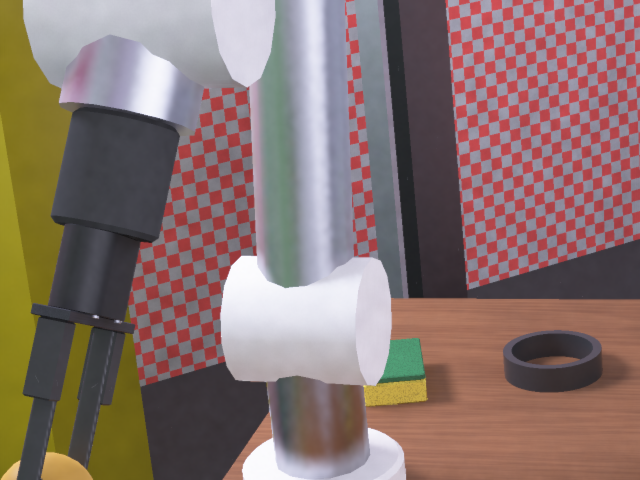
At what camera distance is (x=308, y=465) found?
1.35 metres

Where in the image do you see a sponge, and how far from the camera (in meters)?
[400, 376], 1.551 meters

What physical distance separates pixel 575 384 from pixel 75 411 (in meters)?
1.53

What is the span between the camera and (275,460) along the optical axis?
4.577 feet

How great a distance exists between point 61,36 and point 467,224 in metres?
3.45

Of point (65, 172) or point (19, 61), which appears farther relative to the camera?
point (19, 61)

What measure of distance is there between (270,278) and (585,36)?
3.18 meters

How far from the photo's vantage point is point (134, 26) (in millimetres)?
906

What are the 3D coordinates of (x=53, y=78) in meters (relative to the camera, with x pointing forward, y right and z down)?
(0.948, -0.149, -0.090)

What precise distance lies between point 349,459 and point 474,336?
1.224ft

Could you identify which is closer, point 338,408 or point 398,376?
point 338,408

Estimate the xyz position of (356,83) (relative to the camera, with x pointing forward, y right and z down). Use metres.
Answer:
(4.076, 0.088, -0.376)

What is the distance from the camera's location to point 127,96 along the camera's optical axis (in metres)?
0.91

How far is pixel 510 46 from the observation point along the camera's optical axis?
4.27 metres

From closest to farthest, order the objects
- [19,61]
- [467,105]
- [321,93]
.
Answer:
[321,93]
[19,61]
[467,105]

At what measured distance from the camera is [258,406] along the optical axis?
3.82m

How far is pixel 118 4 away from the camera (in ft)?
2.97

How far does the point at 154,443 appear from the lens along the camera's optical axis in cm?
368.4
